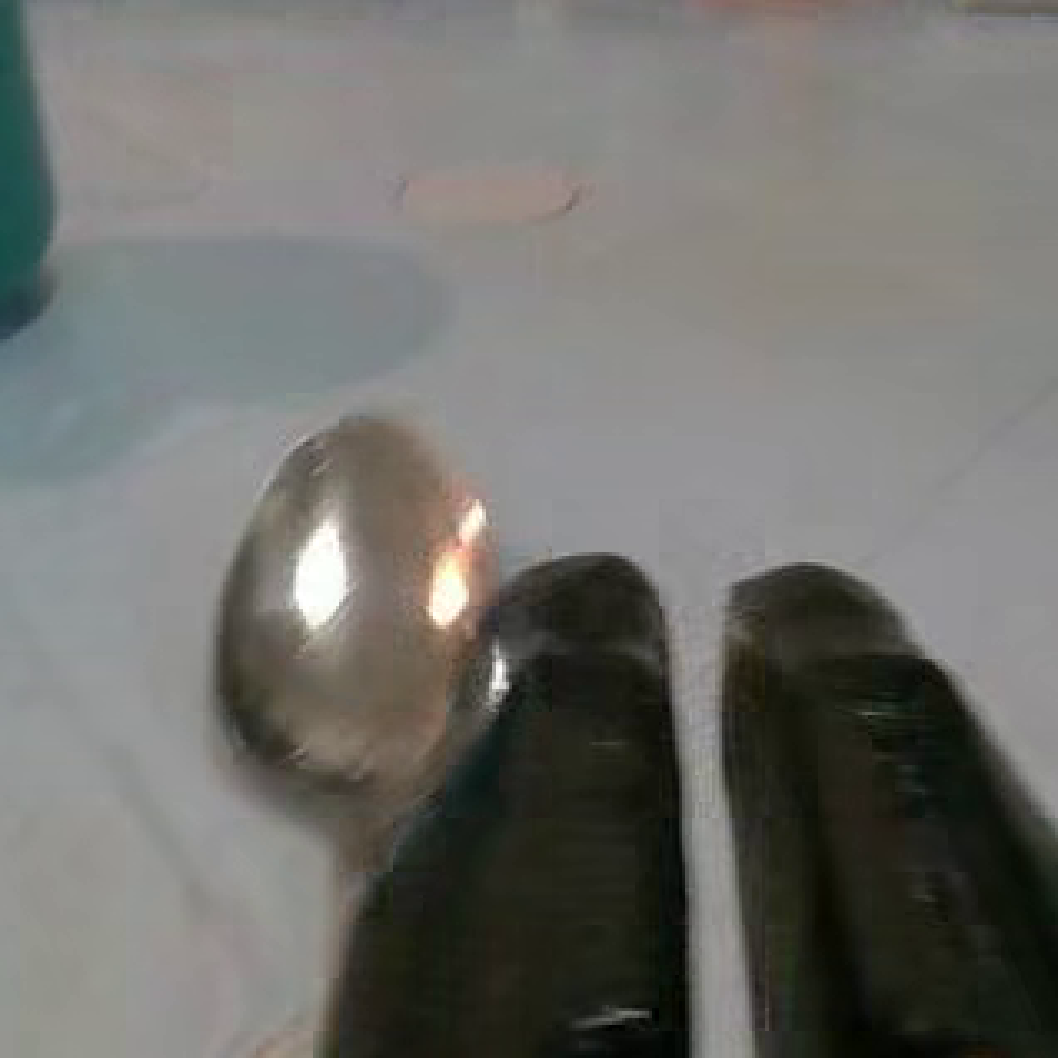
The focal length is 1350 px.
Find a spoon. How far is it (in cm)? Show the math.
Position in the image: (357, 677)
Endpoints: (250, 758), (468, 486)
Apparent span = sqrt((468 - 250)^2 + (758 - 486)^2) = 349 px
Real span: about 5.1 cm
Depth = focal length * real span / apparent span = 1350 * 5.1 / 349 = 19.7 cm
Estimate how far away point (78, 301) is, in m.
0.30
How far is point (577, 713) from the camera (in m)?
0.07
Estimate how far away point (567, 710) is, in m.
0.07
